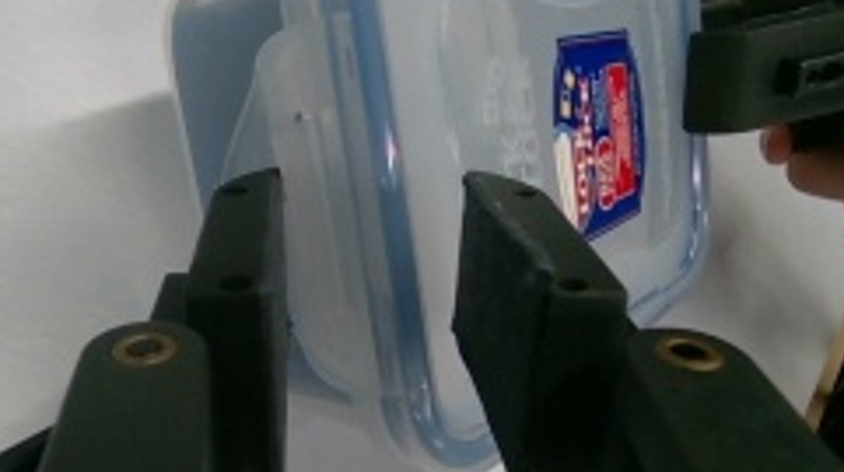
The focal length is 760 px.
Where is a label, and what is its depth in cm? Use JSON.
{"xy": [597, 92], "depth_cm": 13.7}
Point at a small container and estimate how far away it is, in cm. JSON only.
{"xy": [443, 36], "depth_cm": 10.4}
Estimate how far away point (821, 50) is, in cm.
16.9
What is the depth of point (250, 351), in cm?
7.5
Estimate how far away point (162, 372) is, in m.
0.07
